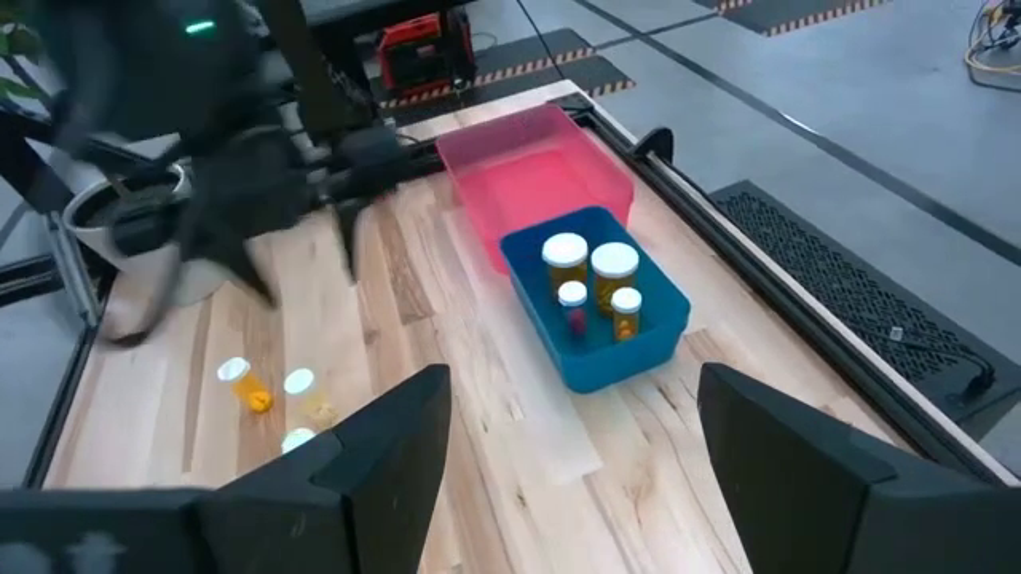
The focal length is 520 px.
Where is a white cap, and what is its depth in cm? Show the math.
Location: (614, 255)
Opposite edges: (592, 260), (638, 260)
Size in pixels = 638 − 592 = 46 px
Real size ≈ 4.5 cm
Distance = focal length × real size / size in pixels = 520 × 4.5 / 46 = 50.9 cm
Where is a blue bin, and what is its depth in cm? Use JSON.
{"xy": [597, 361], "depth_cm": 45.3}
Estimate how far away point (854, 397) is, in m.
0.44
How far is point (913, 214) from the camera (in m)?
1.79
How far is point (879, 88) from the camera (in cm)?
244.0
